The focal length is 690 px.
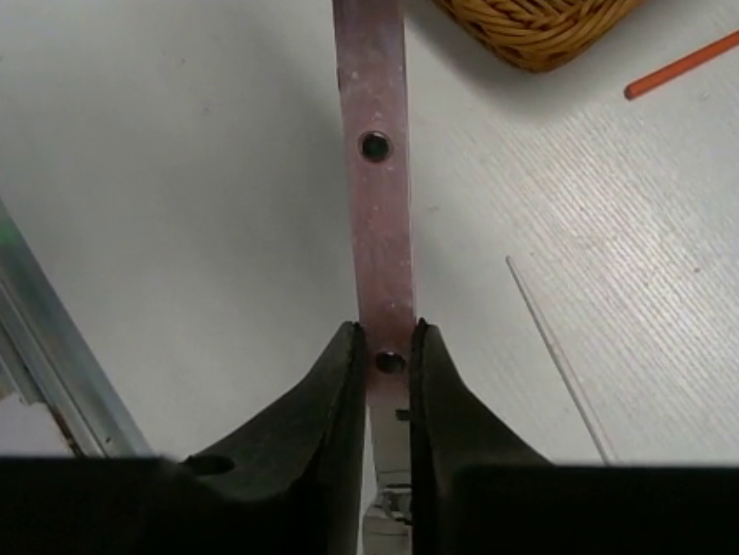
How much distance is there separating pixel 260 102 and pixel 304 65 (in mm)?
32

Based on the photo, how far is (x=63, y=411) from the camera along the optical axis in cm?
40.3

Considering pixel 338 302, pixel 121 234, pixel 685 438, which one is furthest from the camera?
pixel 121 234

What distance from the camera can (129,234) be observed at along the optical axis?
0.402 metres

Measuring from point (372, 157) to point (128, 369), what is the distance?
1.016ft

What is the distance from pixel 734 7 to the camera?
336 millimetres

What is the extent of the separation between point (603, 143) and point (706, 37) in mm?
77

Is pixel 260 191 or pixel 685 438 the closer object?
pixel 685 438

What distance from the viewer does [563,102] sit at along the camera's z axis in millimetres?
352

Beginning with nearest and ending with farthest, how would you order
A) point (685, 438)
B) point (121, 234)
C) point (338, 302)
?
point (685, 438), point (338, 302), point (121, 234)

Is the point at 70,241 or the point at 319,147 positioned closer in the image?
the point at 319,147

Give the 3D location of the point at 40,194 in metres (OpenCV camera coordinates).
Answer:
(-0.194, -0.049, 0.418)

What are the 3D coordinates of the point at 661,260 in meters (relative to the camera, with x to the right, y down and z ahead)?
(0.148, -0.008, 0.336)

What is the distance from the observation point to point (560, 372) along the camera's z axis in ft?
1.123

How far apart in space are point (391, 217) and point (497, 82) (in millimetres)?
256

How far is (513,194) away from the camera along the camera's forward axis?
0.355m

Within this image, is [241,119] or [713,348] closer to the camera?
[713,348]

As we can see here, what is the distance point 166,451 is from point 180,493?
0.368 metres

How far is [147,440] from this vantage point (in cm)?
39.0

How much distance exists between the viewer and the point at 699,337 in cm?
32.9

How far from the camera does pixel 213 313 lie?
0.387 meters

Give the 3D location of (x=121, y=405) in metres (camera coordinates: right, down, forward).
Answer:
(-0.139, 0.072, 0.396)

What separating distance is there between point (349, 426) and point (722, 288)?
28.4 cm
